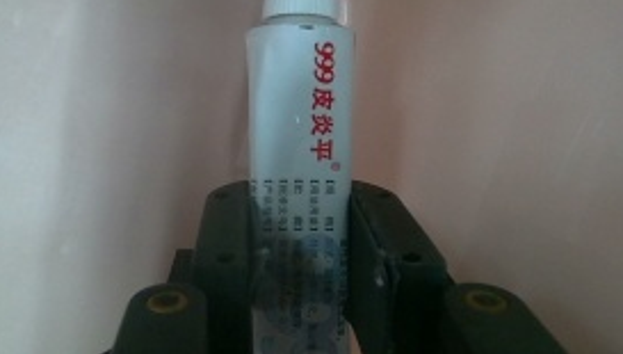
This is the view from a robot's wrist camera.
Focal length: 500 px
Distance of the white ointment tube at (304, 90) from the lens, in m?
The depth is 0.097 m.
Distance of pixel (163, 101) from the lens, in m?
The depth is 0.141 m.
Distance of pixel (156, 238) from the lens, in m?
The depth is 0.146 m.
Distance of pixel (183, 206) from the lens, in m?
The depth is 0.149 m.
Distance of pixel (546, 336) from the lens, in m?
The depth is 0.068 m.
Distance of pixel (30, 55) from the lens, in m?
The depth is 0.124 m.
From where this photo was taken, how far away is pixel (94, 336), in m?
0.141 m, roughly.
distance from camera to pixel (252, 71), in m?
The depth is 0.100 m.
